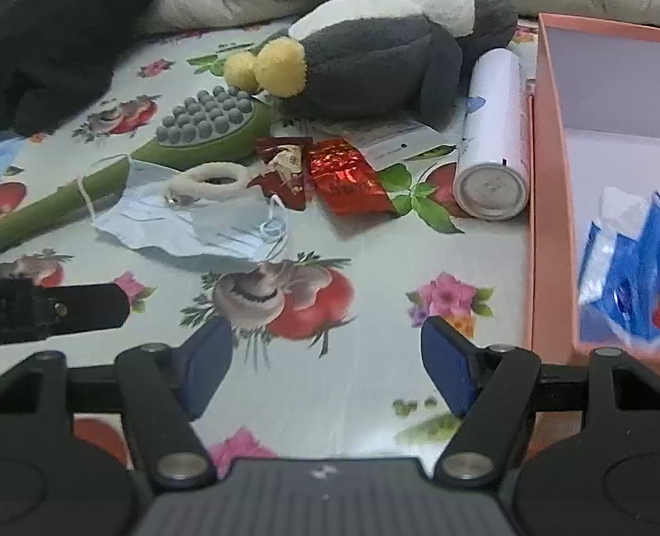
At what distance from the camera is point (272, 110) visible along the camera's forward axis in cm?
50.4

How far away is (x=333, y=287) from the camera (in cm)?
34.7

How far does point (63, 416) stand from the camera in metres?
0.066

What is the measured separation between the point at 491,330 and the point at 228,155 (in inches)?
10.95

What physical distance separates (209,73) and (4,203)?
30.8 cm

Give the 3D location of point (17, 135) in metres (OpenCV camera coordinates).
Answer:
(-0.435, -0.170, 0.554)

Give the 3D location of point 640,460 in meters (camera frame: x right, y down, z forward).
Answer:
(0.042, 0.028, 0.053)

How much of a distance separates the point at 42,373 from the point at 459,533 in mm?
73

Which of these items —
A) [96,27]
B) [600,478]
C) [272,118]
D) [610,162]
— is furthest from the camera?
[96,27]

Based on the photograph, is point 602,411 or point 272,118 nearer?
point 602,411

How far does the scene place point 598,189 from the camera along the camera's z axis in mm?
371

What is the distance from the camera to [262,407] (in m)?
0.291

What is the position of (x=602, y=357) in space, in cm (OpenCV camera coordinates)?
(5.3, 1.9, 8.5)

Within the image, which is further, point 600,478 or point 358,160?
point 358,160

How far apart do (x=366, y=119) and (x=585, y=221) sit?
0.715ft

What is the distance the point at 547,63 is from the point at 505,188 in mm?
100

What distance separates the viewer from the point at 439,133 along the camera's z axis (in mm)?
427

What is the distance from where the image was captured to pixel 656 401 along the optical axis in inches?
2.72

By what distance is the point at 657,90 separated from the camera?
36.4cm

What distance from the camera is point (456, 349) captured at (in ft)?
0.348

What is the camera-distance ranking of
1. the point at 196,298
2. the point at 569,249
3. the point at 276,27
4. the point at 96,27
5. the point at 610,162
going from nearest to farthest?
1. the point at 569,249
2. the point at 196,298
3. the point at 610,162
4. the point at 96,27
5. the point at 276,27

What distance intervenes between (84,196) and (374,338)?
0.306 meters
